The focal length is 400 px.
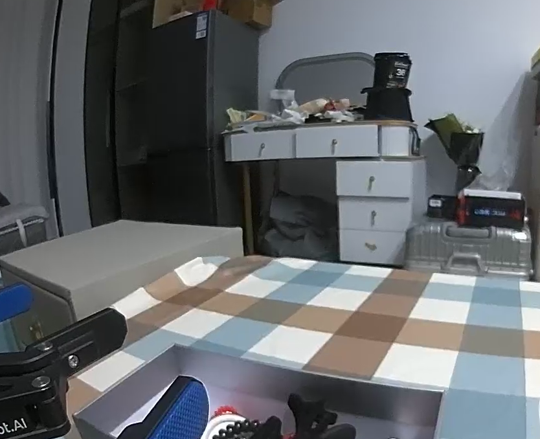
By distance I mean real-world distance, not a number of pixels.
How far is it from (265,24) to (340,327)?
2302 mm

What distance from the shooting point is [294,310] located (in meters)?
0.462

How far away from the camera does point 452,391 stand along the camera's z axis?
0.866 ft

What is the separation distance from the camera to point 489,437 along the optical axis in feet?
0.668

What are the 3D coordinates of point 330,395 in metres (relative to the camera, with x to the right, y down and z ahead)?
(0.031, 0.098, 0.206)

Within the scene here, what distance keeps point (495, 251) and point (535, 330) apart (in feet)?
3.342

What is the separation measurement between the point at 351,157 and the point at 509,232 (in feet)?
2.480

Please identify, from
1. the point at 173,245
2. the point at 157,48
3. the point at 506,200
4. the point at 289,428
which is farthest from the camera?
the point at 157,48

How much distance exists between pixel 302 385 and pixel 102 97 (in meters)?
2.826

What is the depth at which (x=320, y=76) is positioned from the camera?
2.125 metres

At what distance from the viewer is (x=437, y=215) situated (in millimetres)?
1447

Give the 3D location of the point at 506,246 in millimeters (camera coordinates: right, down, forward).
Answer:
(804, 81, 1193)

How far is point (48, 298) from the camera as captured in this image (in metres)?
0.507

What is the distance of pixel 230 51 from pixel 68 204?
5.834ft

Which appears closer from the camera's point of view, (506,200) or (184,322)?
(184,322)

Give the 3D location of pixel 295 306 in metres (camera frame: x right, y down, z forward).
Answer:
(0.029, 0.104, 0.472)

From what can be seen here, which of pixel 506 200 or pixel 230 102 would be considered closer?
pixel 506 200

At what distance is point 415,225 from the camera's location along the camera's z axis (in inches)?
55.07

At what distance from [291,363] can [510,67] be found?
1973mm

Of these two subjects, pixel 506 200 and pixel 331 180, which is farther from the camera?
pixel 331 180

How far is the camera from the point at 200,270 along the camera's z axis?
61.5 cm

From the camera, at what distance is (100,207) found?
9.067 feet

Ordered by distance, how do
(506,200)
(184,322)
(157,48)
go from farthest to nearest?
(157,48) → (506,200) → (184,322)
